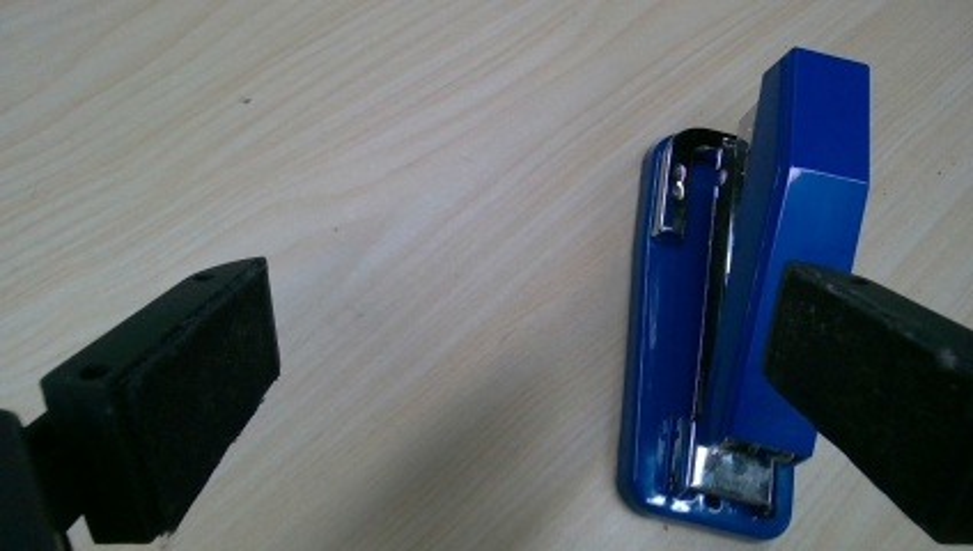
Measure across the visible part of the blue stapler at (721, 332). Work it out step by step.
Real size ~ 13.5 cm
Opposite edges: (682, 520), (780, 60)
Apparent size = sqrt((780 - 682)**2 + (520 - 60)**2) = 470 px
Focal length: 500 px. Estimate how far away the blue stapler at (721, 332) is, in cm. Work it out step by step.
Distance = focal length * real size / apparent size = 500 * 13.5 / 470 = 14.4 cm
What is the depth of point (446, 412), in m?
0.154
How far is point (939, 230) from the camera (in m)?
0.194
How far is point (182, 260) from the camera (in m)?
0.163
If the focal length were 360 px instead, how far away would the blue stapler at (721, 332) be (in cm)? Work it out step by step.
Distance = focal length * real size / apparent size = 360 * 13.5 / 470 = 10.3 cm
